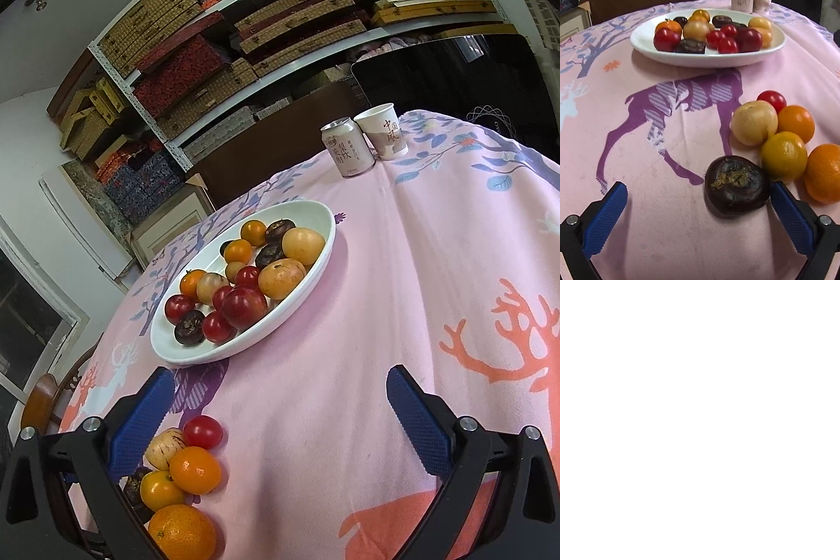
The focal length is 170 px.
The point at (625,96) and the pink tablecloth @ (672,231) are 16 cm apart.
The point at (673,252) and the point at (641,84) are 19 cm apart.
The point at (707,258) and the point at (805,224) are 7 cm apart.
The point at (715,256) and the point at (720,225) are 2 cm apart.
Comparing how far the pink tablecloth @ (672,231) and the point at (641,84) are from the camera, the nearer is the pink tablecloth @ (672,231).
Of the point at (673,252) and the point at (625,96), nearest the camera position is the point at (673,252).
